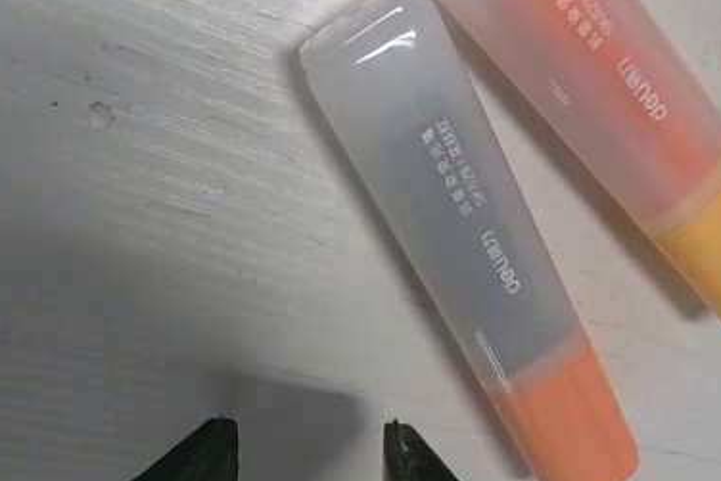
[request] From the wrist camera view, is the orange-capped highlighter near (384, 69) on the gripper's left side? (yes/no)
[reply] no
[request] How far forward along the approach axis does the orange-capped highlighter near (384, 69) sit relative to the gripper's fingertips? Reply in plain English.
[reply] Counting only the direction the gripper points, the orange-capped highlighter near (384, 69) is ahead of the jaw tips by 28 millimetres.
